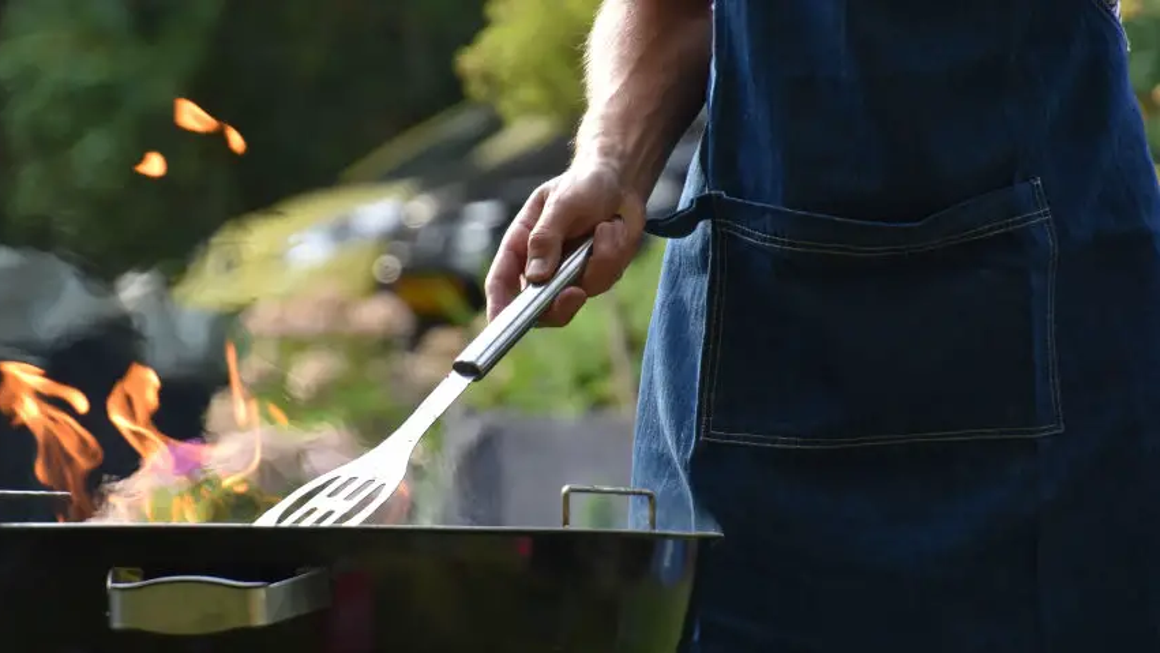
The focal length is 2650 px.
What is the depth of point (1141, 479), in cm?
209.2
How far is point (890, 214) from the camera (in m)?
2.109
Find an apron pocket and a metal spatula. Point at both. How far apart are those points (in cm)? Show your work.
Apron pocket: pixel (882, 325), depth ≈ 208.8 cm
Metal spatula: pixel (394, 453), depth ≈ 193.6 cm
Gap across the image ≈ 39.1 cm
Depth gap = 208.8 - 193.6 = 15.2 cm
Distance = √(gap across the image² + depth gap²) = √(39.1² + 15.2²) = 42.0 cm
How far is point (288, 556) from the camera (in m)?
1.717
